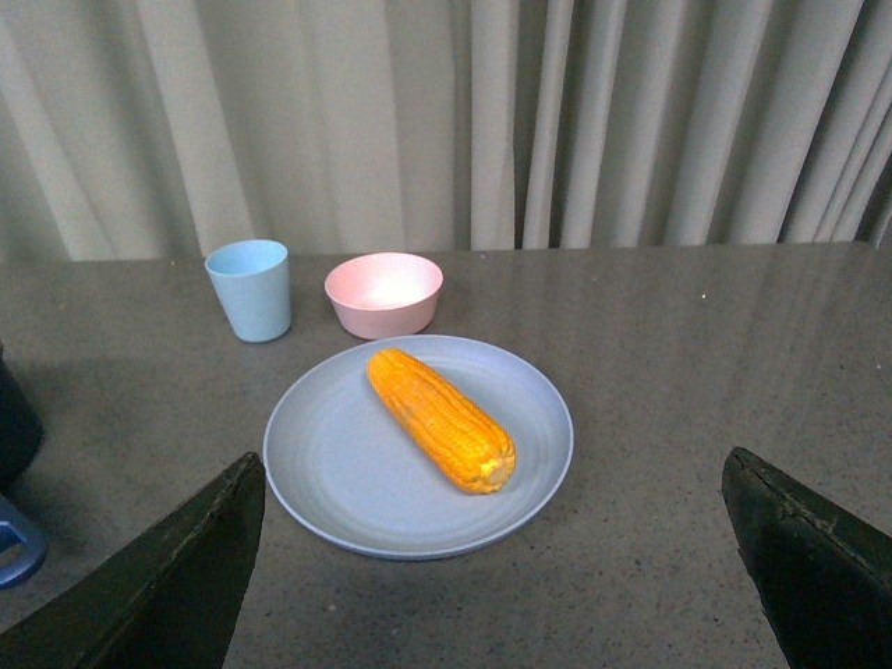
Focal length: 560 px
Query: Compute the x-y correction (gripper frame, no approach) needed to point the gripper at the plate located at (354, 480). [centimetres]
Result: 7.4cm to the left, 21.4cm down.
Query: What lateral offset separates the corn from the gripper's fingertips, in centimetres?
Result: 0.4cm to the left.
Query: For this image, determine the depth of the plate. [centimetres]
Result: Roughly 39.6cm.
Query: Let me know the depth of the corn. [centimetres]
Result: Roughly 37.8cm.
